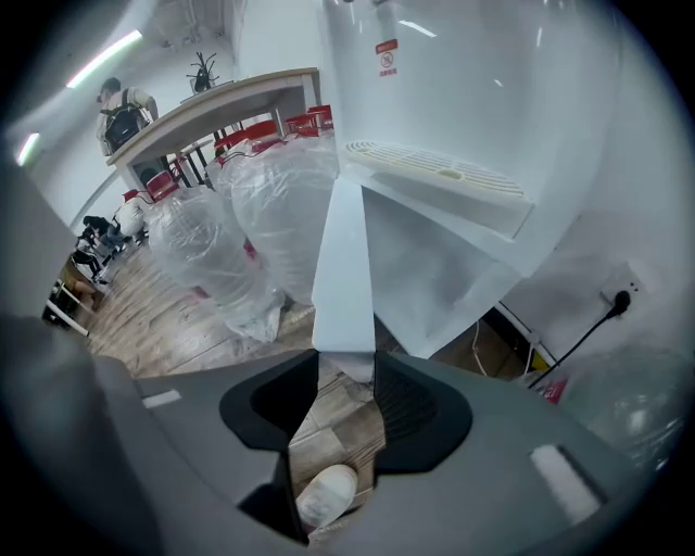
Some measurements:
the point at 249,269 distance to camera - 43.2 cm.
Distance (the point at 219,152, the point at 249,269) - 31.3 cm.
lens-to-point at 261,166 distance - 25.4 cm.
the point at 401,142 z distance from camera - 14.8 cm.
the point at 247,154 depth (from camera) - 24.8 cm.
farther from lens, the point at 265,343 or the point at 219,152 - The point at 265,343.
